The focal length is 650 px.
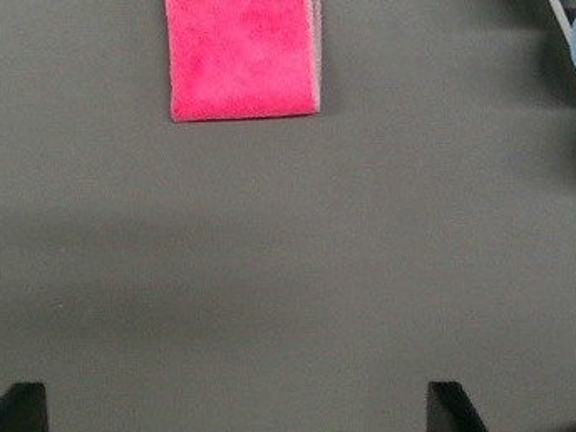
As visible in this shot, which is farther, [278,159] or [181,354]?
[181,354]

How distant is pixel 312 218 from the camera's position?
55.6 centimetres

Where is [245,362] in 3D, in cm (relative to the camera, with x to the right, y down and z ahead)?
(-3.9, 13.1, 59.0)

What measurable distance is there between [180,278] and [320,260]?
0.124 meters

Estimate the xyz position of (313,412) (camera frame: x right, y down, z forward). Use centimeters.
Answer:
(2.3, 17.8, 60.0)

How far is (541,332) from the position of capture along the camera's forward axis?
57.7 cm

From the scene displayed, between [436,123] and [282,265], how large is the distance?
6.98 inches

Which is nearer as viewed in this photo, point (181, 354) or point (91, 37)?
point (91, 37)

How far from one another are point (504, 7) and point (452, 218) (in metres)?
0.177

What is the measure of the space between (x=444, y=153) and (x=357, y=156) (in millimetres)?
72

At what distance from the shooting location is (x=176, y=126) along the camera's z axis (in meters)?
0.539

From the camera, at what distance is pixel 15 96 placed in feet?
1.753

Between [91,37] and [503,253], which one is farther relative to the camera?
[503,253]

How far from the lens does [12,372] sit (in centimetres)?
59.6

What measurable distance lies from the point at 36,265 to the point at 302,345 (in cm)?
24.7

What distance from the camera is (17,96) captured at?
21.03 inches

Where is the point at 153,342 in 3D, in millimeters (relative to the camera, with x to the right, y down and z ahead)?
(-121, 113, 587)

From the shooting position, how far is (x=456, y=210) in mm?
553

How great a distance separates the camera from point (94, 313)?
58.1cm

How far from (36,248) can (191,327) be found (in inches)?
6.07

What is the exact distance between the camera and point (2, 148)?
0.545m
